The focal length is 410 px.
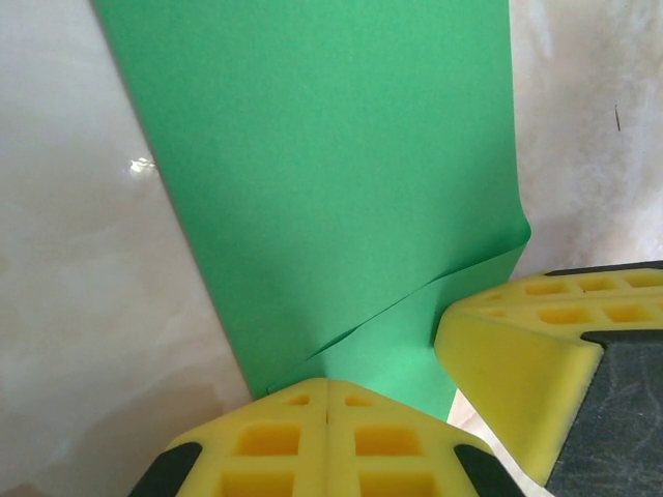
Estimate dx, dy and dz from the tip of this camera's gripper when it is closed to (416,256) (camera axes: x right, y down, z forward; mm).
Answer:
(22, -33, 8)

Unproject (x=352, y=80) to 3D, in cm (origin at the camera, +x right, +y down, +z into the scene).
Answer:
(0.5, -3.4, 8.0)

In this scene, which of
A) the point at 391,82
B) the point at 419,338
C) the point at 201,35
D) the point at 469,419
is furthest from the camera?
the point at 469,419

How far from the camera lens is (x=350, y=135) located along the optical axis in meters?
0.08

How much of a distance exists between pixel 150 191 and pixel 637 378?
8.9cm

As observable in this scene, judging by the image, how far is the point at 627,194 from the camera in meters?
0.17

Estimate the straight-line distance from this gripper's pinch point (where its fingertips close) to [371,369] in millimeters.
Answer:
14

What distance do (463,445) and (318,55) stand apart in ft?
0.23

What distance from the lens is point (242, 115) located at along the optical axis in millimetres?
69

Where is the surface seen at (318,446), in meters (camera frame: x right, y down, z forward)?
(-0.001, 0.030, 0.063)

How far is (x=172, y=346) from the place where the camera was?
0.07 m

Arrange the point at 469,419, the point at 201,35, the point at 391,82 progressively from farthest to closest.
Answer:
the point at 469,419 → the point at 391,82 → the point at 201,35

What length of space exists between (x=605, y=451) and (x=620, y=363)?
1.8cm

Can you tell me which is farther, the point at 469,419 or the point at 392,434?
the point at 469,419

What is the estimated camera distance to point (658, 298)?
0.292 ft

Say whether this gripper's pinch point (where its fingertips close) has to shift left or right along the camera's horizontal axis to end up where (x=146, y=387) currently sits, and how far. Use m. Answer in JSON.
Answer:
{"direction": "left", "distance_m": 0.032}

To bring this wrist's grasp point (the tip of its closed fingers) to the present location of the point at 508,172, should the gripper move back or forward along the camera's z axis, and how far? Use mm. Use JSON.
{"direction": "forward", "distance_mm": 23}

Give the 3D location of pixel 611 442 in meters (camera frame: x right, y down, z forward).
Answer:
(0.053, 0.035, 0.075)

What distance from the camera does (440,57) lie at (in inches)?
3.62

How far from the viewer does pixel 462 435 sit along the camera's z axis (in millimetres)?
67

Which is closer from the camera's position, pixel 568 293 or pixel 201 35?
pixel 201 35

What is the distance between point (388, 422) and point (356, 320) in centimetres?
2.8

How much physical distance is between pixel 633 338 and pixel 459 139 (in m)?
0.06

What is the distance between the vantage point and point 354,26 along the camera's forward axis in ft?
0.25

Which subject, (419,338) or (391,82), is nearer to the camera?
(391,82)

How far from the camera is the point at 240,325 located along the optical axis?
7.8 centimetres

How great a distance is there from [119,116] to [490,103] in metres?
0.09
